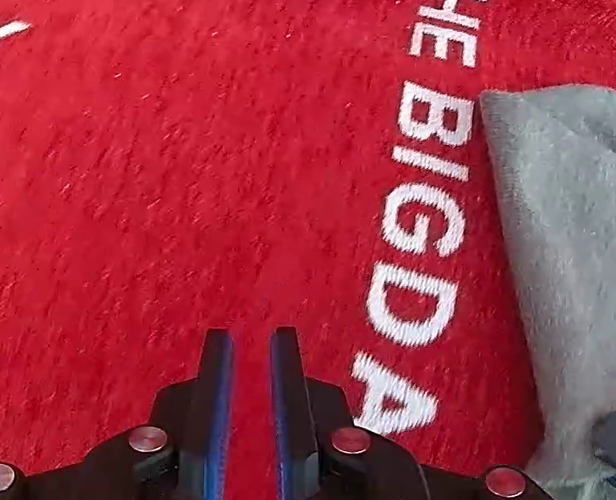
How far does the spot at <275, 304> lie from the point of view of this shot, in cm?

About 19.0 centimetres from the camera.

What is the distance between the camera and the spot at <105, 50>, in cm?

That's 18.4 centimetres.

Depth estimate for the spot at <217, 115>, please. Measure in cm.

That's 19.8 centimetres.

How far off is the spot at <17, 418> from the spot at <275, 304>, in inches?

4.2 inches

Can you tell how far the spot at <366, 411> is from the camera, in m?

Roughly 0.183 metres.

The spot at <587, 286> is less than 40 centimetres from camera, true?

Yes

